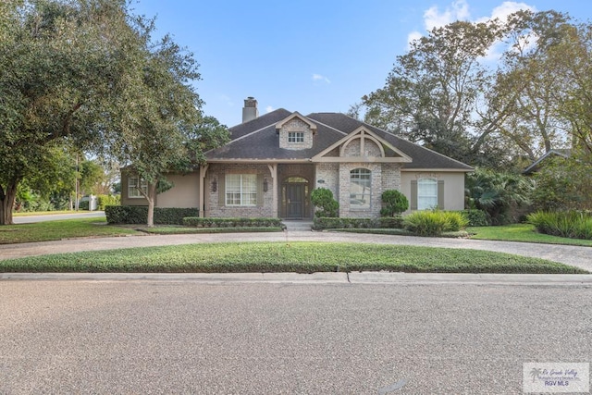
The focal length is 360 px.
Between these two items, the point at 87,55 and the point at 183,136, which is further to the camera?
the point at 183,136

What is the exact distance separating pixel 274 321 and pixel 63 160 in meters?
22.4

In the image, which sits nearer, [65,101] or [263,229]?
[65,101]

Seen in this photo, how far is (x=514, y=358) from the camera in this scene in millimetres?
3490

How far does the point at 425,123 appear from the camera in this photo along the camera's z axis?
2983 centimetres

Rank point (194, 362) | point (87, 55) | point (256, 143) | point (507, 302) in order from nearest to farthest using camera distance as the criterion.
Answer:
point (194, 362), point (507, 302), point (87, 55), point (256, 143)

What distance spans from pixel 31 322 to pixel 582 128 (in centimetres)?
1983

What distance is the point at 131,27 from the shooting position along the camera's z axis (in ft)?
43.3

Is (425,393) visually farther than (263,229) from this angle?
No

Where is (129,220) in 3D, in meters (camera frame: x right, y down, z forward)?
(-9.01, 1.25, 19.53)

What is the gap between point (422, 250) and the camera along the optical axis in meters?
9.31

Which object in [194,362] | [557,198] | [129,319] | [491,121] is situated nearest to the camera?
[194,362]

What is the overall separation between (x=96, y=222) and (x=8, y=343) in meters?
18.9

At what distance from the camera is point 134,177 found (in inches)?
789

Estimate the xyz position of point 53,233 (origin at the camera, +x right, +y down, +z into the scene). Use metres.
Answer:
(-9.68, 1.44, 14.36)

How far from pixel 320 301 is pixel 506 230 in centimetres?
1344

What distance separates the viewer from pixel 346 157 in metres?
18.4

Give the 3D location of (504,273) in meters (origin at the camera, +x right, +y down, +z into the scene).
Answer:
(4.22, 1.53, 7.28)

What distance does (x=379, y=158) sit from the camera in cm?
1845

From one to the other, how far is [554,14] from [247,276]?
35042 millimetres

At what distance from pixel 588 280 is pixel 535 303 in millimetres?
2608

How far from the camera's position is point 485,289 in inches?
250

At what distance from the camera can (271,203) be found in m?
19.8
